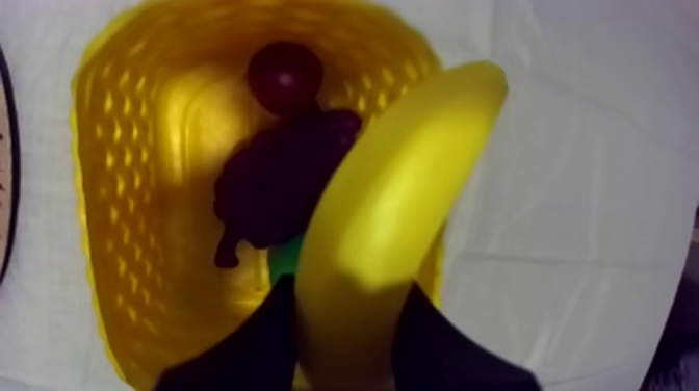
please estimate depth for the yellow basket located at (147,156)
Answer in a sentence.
The yellow basket located at (147,156) sits about 21.2 cm away.
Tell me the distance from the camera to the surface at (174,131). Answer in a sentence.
The depth is 23.9 cm.
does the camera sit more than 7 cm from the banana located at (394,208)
yes
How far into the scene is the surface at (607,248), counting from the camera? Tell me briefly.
Approximately 40.7 cm.
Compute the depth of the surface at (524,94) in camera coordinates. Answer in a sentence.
It's 33.6 cm away.
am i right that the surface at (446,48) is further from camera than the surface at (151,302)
yes
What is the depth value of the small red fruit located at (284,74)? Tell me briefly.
23.2 cm from the camera.
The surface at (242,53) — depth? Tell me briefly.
Roughly 23.7 cm.
